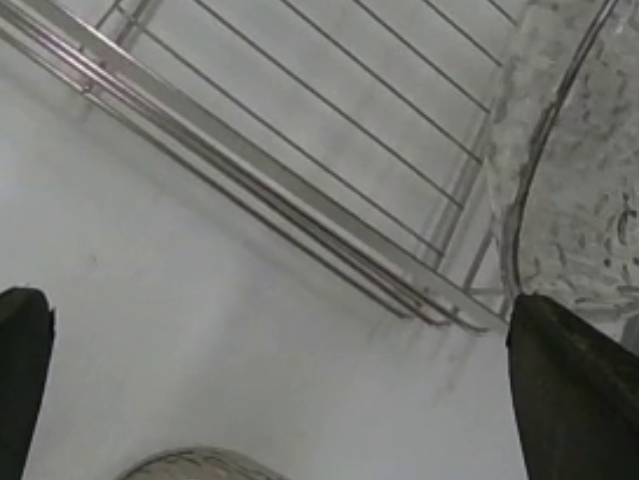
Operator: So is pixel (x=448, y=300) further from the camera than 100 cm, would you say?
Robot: no
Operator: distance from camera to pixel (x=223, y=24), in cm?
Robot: ~45.3 cm
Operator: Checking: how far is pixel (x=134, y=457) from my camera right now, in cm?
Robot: ~40.5 cm
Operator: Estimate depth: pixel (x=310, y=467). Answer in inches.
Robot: ~17.6 in
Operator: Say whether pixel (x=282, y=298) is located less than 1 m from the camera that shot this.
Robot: yes
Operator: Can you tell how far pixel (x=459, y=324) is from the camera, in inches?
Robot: ~19.8 in
